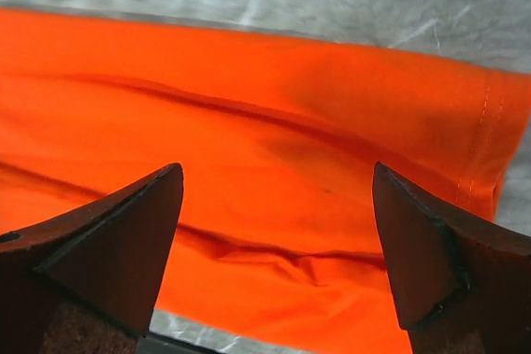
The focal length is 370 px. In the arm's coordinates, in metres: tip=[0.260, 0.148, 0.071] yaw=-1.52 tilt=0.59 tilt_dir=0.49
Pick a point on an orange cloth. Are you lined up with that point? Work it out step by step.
Orange cloth: pixel (278, 124)
Spot straight below the gripper: (307, 129)
Offset right in the picture ≈ -0.017 m
Offset up in the picture ≈ 0.001 m
Picture right, in the arm's axes = (cos(yaw), sin(yaw)) = (cos(-1.52), sin(-1.52)) = (0.051, -0.999)
Picture up, in the arm's axes = (-sin(yaw), cos(yaw)) = (0.999, 0.051)
Move = offset right * picture right + offset up * picture up = -0.017 * (0.051, -0.999) + 0.001 * (0.999, 0.051) = (0.000, 0.017) m
New position = tip + move = (0.260, 0.148) + (0.000, 0.017) = (0.260, 0.165) m
Length of the move = sqrt(0.000^2 + 0.017^2) = 0.017 m
Lined up (within 0.02 m)? 0.017 < 0.02, so yes
